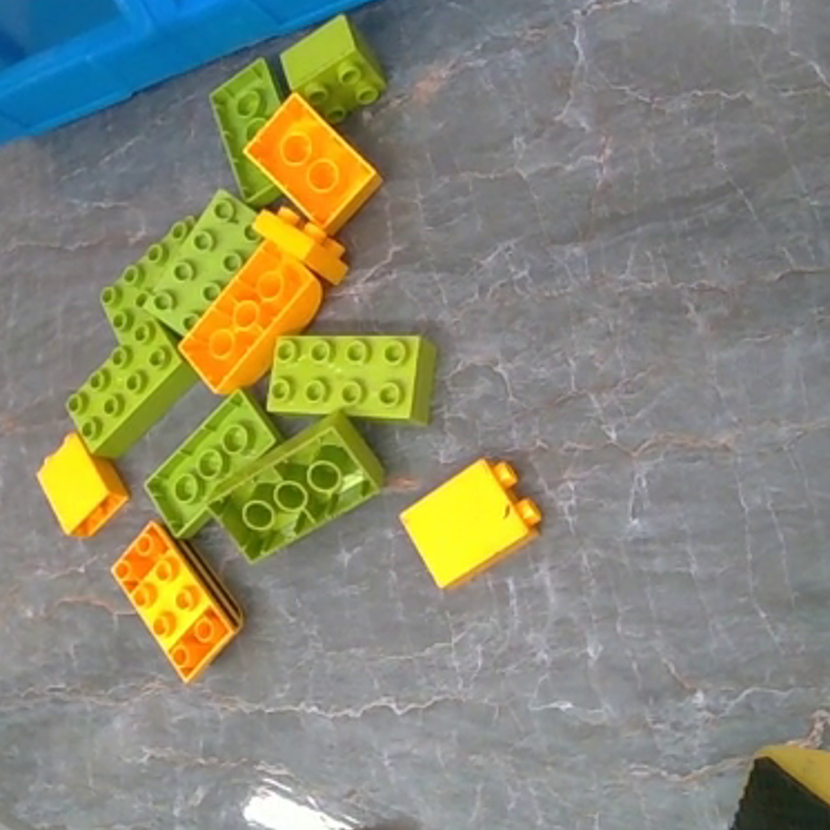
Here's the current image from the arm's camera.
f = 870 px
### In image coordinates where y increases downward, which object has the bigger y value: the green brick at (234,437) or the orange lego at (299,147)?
the green brick

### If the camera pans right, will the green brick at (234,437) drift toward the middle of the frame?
no

